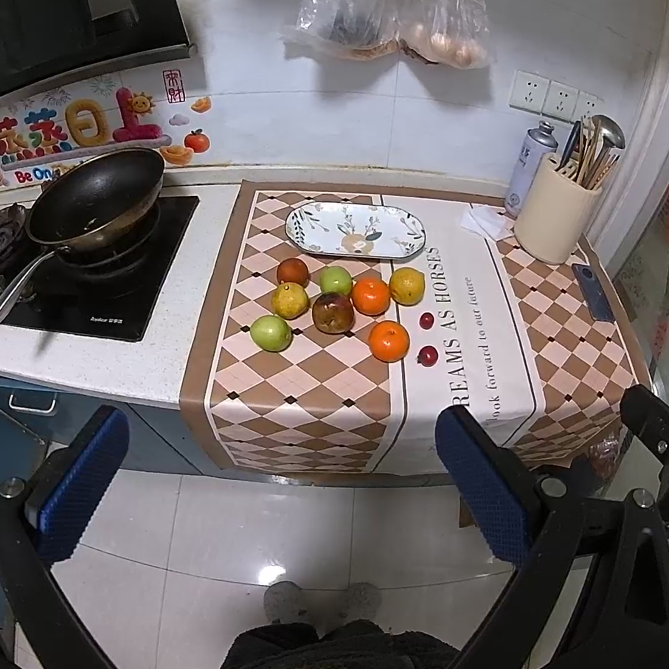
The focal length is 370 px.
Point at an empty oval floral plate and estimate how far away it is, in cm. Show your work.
Position in the image: (353, 230)
Endpoints: (284, 225), (427, 235)
Size in pixels = sqrt((427 - 284)^2 + (235 - 225)^2) = 143 px
Actual size ≈ 29.1 cm
Depth = focal length * actual size / size in pixels = 370 * 29.1 / 143 = 75.3 cm
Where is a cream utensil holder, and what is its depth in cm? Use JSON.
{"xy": [558, 217], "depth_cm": 59.2}
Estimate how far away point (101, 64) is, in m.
0.57
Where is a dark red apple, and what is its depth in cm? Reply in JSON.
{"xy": [332, 312], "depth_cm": 56.2}
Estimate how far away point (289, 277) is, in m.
0.63
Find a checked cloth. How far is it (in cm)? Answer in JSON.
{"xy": [309, 408], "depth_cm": 51.8}
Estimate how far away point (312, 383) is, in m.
0.54
